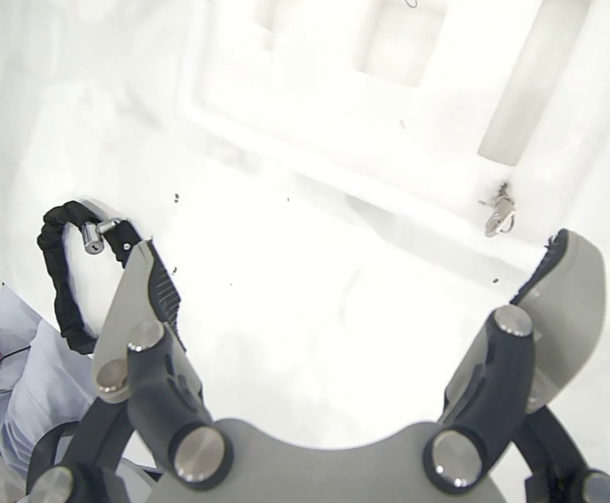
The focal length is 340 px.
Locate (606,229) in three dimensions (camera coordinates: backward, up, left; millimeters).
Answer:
(-187, 13, -188)

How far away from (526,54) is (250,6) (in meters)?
0.190

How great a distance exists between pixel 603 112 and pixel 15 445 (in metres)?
1.102

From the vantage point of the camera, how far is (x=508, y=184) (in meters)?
0.183

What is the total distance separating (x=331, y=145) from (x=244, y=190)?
11.6cm

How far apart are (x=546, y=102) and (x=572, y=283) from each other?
139 millimetres

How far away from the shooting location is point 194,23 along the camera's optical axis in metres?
0.254

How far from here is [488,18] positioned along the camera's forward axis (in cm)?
16.6

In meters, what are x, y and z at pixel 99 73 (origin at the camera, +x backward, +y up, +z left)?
(-0.375, 0.197, 0.230)

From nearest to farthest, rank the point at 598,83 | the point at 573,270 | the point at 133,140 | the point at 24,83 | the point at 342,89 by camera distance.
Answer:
the point at 573,270, the point at 598,83, the point at 342,89, the point at 133,140, the point at 24,83

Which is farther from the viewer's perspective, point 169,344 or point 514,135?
point 514,135

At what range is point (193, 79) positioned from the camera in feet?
0.870

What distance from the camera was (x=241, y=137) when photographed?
0.848ft

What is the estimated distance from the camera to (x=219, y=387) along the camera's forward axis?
1.311 feet

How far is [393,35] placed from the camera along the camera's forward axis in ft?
0.633

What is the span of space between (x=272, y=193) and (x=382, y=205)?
0.372 feet

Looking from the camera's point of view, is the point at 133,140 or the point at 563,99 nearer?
the point at 563,99

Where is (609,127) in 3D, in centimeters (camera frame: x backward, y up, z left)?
(-15.2, 6.4, -16.0)

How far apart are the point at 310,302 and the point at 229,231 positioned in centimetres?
10.5

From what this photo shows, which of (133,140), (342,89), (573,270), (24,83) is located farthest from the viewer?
(24,83)

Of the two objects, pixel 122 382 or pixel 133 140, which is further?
pixel 133 140

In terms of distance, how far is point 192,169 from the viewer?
343mm

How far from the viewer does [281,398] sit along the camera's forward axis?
35.7cm
